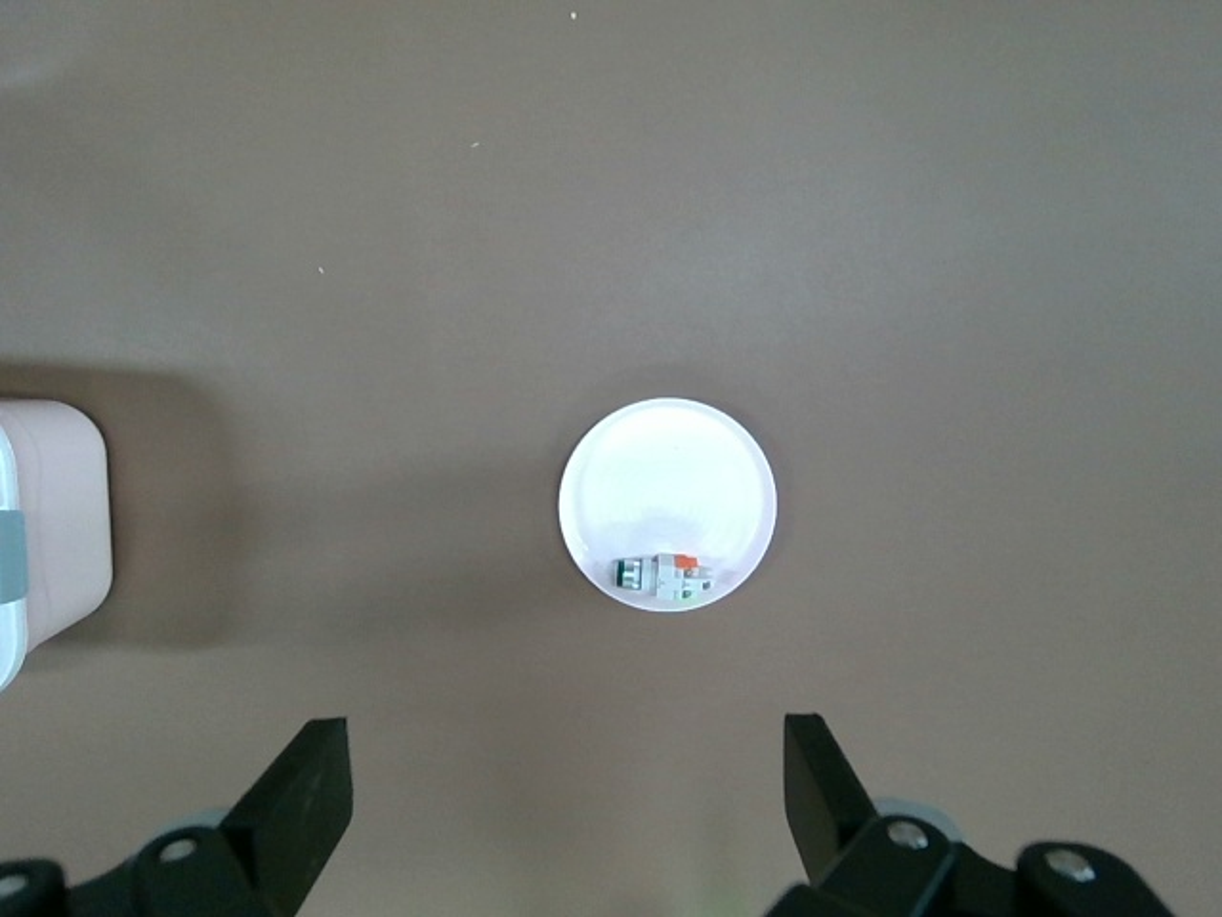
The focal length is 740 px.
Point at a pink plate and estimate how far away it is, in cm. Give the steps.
Pixel: (669, 480)
Opposite edges: (558, 505), (776, 505)
Span in the image = 776 - 558 = 218 px
Physical span: about 18.6 cm
Depth = focal length * physical span / span in the image = 740 * 18.6 / 218 = 63.1 cm
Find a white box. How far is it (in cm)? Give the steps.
Pixel: (48, 526)
Opposite edges: (56, 402), (56, 633)
Span in the image = 633 - 402 = 231 px
Physical span: about 18.9 cm
Depth = focal length * physical span / span in the image = 740 * 18.9 / 231 = 60.5 cm
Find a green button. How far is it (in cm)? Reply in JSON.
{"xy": [663, 570], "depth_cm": 62.1}
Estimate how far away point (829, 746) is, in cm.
13.1
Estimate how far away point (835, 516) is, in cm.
64.3
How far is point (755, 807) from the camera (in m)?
0.68
